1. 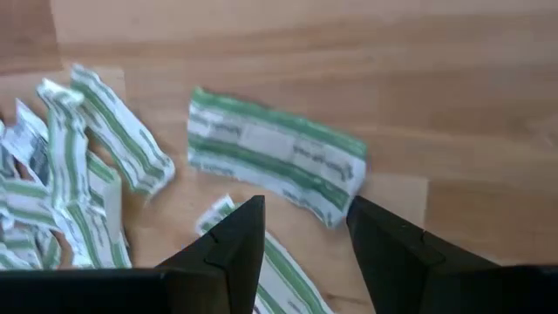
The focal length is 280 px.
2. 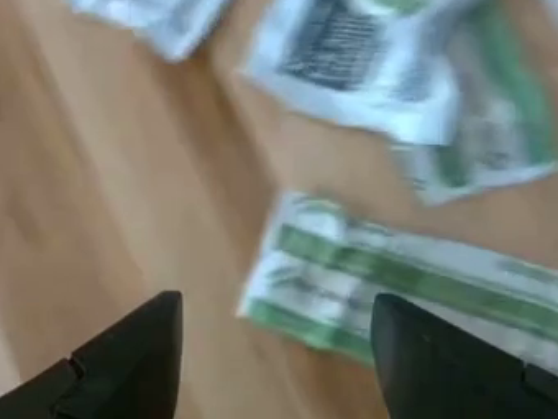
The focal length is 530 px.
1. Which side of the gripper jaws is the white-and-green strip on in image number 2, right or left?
right
